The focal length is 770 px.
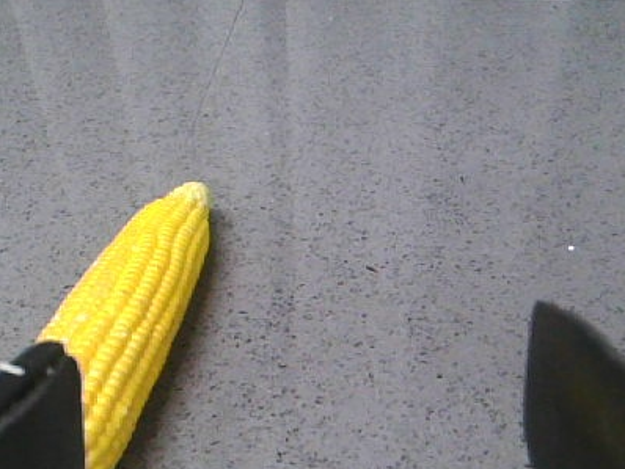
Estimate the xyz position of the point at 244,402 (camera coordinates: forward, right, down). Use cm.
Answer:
(33.8, -2.9, 7.2)

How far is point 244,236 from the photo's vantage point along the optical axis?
42.3 centimetres

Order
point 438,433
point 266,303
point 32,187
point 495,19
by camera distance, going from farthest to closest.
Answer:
point 495,19 → point 32,187 → point 266,303 → point 438,433

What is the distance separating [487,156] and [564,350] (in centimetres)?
38.7

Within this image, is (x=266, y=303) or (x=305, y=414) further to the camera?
(x=266, y=303)

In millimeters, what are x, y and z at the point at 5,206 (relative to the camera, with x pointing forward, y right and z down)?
(445, -177, -16)

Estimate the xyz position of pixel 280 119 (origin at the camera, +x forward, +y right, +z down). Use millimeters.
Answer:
(516, -22, -77)

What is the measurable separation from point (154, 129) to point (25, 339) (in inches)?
7.37

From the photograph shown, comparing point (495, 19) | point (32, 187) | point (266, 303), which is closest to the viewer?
point (266, 303)

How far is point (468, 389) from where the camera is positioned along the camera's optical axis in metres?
0.343

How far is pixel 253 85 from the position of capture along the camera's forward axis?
552 mm

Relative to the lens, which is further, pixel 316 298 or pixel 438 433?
pixel 316 298

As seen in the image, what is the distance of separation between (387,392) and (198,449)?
0.083 m

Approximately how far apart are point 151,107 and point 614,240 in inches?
12.14

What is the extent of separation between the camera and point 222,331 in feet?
1.213

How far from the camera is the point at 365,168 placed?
471 mm

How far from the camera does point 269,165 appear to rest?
474 millimetres

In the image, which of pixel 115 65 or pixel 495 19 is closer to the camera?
pixel 115 65

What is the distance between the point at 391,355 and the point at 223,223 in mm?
129

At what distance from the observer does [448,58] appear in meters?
0.579

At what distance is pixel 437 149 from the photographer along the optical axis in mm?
485

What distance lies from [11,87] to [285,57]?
203mm

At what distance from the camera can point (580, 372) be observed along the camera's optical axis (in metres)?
0.100
